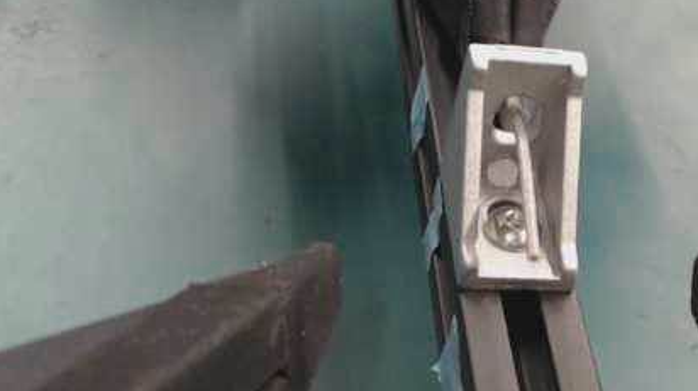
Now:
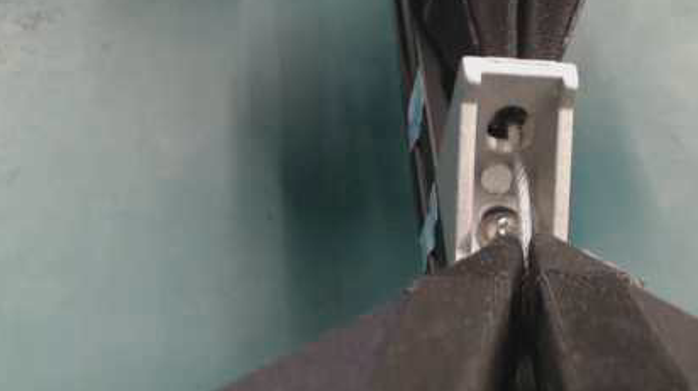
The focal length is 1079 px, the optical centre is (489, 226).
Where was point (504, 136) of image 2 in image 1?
[510, 127]
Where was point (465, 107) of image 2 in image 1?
[471, 94]
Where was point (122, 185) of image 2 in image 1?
[120, 188]
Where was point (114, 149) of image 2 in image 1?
[111, 153]
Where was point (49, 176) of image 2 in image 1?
[45, 179]
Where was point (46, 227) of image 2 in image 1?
[41, 229]
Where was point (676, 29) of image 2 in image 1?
[678, 45]
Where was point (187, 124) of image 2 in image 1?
[186, 130]
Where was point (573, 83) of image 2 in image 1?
[581, 71]
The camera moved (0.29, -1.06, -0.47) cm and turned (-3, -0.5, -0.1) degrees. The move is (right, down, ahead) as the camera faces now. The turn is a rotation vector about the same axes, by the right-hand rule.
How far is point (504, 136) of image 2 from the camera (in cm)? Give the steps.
Same point in image 1: (510, 127)
Lens distortion: small
Without the rotation = (510, 127) rotated by (3, 0.5, 0.1) degrees = (520, 70)
Parallax in y = 70 - 136 = -66 px
Pixels from centre = 70 - 226 = -156 px
Depth = (focal length * move down - pixels from centre * move ahead) / parallax = (1079 * (-1.06) - (-156) * (-0.47)) / (-66) = (-1143.74 - 73.32) / (-66) = -1217.06 / (-66) = 18.4 cm
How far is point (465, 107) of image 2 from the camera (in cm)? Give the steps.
Same point in image 1: (471, 94)
Lens distortion: small
Without the rotation = (471, 94) rotated by (3, 0.5, 0.1) degrees = (481, 36)
Parallax in y = 36 - 107 = -71 px
Pixels from centre = 36 - 226 = -190 px
Depth = (focal length * move down - pixels from centre * move ahead) / parallax = (1079 * (-1.06) - (-190) * (-0.47)) / (-71) = (-1143.74 - 89.3) / (-71) = -1233.04 / (-71) = 17.4 cm
